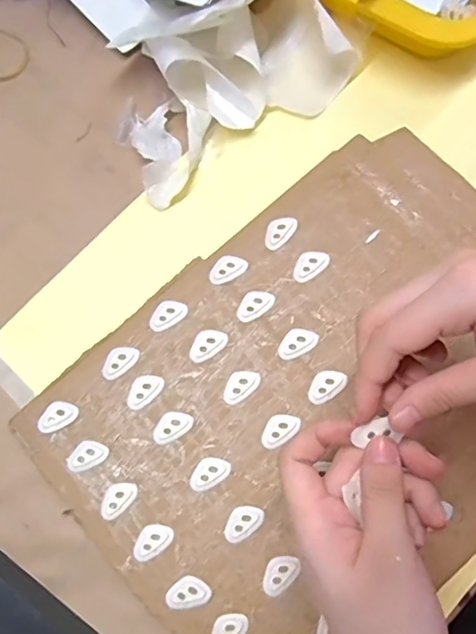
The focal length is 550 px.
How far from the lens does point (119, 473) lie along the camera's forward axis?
32.4 cm

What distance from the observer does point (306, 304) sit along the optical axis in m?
0.35

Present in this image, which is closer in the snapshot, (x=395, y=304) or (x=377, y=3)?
(x=395, y=304)

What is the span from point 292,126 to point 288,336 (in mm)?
150

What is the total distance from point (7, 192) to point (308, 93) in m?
0.22

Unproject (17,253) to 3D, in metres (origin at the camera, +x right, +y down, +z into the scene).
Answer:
(-0.147, -0.042, 0.368)

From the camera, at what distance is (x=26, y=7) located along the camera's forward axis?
414mm

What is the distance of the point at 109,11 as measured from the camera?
406 millimetres

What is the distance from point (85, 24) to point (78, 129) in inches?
3.15

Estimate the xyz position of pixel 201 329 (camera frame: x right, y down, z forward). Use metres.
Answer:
(-0.023, 0.008, 0.348)

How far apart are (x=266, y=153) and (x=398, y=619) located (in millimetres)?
292

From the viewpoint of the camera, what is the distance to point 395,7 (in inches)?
14.37

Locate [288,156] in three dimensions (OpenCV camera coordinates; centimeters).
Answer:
(3.4, -10.8, 38.3)

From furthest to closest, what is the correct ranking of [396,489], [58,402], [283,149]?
[283,149] > [58,402] > [396,489]

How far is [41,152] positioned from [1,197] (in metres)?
0.04

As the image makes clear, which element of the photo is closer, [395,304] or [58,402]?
[395,304]

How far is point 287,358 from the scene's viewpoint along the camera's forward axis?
341mm

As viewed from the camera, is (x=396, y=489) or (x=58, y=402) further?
(x=58, y=402)

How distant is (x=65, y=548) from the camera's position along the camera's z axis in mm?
313

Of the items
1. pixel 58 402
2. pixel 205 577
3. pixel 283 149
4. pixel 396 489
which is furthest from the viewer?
pixel 283 149

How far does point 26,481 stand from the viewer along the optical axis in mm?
325

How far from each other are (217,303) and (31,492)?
6.43 inches

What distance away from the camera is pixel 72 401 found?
0.34m
